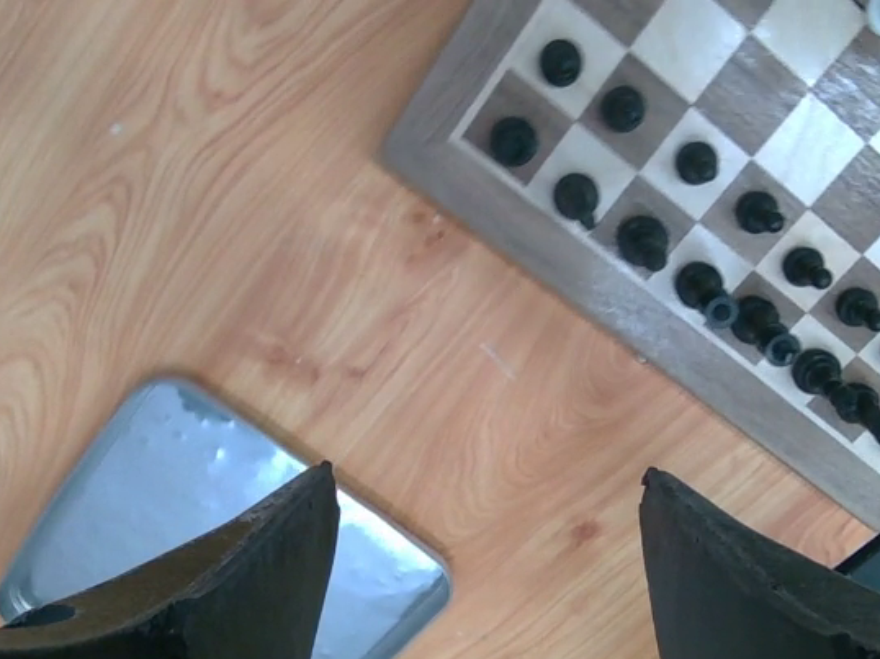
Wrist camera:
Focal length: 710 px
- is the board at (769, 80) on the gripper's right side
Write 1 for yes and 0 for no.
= 1
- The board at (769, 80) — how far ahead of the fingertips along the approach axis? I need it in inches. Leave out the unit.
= 6.7
